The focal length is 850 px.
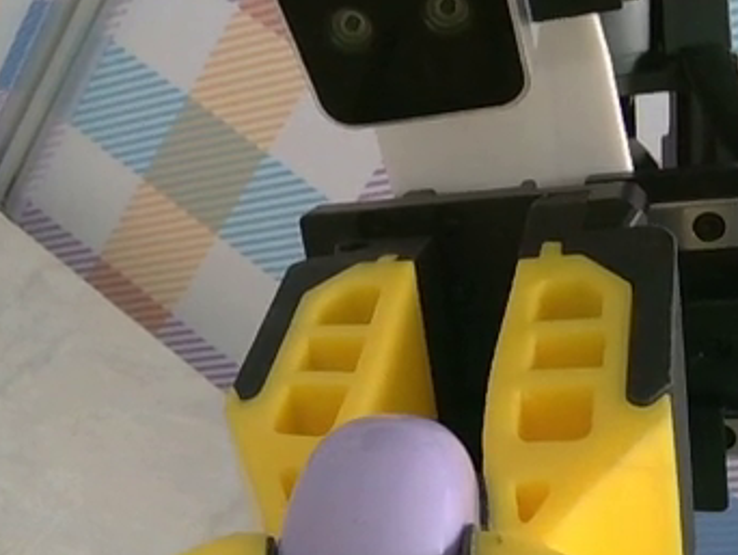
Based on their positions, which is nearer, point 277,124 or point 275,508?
point 275,508

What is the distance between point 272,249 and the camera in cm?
74.3

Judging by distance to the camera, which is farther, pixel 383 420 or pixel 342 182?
pixel 342 182

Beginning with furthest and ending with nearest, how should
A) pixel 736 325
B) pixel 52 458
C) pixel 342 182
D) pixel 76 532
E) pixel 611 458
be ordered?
pixel 342 182 → pixel 52 458 → pixel 76 532 → pixel 736 325 → pixel 611 458

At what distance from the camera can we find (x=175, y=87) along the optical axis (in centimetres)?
74.0

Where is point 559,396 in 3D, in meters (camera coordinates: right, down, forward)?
(0.027, 0.017, 0.120)

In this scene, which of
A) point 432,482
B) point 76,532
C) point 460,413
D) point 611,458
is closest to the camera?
point 432,482

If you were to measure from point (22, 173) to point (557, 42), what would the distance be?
2.378 ft

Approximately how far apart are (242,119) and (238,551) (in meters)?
0.672

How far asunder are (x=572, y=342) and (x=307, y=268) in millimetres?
56

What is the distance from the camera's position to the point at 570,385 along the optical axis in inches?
4.69

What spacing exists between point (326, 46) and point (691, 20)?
0.378ft

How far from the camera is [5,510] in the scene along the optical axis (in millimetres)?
467

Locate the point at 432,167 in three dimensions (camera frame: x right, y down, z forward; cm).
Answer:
(1.4, -2.4, 18.4)

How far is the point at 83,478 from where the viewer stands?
1.710 ft

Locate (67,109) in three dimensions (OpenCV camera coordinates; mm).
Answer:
(-276, -155, 772)

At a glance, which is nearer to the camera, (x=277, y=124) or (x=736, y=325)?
(x=736, y=325)

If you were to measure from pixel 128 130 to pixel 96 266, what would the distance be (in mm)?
133

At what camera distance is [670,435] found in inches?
4.38

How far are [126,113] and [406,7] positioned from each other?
25.96 inches

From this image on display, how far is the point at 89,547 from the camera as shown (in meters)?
0.478

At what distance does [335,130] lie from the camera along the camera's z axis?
0.706 metres

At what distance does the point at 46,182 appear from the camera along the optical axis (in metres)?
0.795
